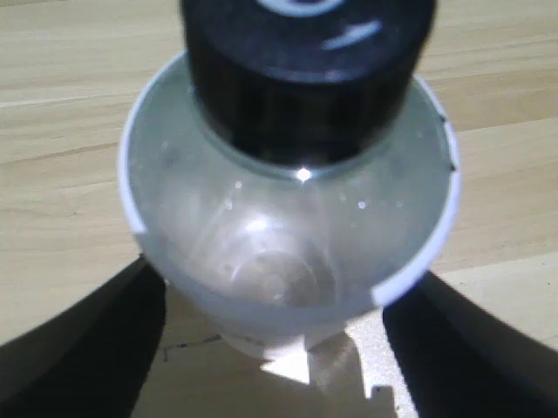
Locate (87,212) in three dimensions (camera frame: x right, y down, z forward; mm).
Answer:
(-104, 10, 236)

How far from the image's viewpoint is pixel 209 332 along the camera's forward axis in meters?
0.213

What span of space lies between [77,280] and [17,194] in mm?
63

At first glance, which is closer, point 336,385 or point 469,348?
point 469,348

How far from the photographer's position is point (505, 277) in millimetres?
229

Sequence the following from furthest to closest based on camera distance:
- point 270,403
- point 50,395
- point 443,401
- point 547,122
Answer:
point 547,122 > point 270,403 > point 443,401 > point 50,395

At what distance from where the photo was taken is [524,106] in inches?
10.77

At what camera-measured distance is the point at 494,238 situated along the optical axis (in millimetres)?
238

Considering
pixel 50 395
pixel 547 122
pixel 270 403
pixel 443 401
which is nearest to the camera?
pixel 50 395

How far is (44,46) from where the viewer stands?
281 millimetres

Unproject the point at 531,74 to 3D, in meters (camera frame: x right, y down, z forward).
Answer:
(0.167, -0.078, 0.284)

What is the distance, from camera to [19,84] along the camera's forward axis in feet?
0.882

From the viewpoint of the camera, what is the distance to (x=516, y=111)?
27.2 cm

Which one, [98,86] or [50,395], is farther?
[98,86]

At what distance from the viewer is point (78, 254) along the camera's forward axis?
0.227 m

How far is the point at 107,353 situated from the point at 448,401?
0.068 meters

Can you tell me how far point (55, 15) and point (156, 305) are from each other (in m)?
0.262

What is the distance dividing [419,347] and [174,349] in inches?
5.60

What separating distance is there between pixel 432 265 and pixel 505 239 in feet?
0.147

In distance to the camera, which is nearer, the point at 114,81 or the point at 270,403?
the point at 270,403

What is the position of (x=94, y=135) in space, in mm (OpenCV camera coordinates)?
(-108, -34, 256)

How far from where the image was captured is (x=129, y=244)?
230 mm

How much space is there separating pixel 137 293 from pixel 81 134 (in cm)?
18.7
